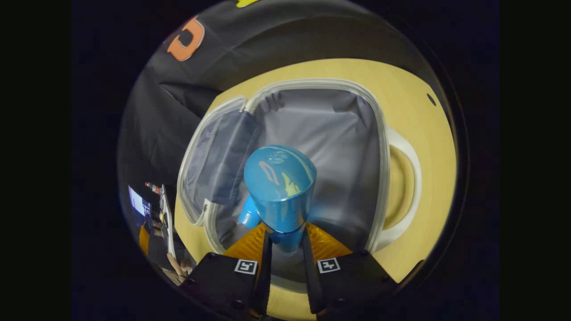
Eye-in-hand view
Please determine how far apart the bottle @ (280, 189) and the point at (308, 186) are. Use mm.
12 millimeters
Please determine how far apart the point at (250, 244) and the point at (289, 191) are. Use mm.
67 millimeters
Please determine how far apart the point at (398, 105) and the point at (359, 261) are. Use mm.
335 millimeters
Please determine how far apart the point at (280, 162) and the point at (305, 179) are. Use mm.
14 millimeters
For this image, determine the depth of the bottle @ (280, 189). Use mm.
62 millimeters
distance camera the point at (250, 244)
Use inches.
3.8 inches
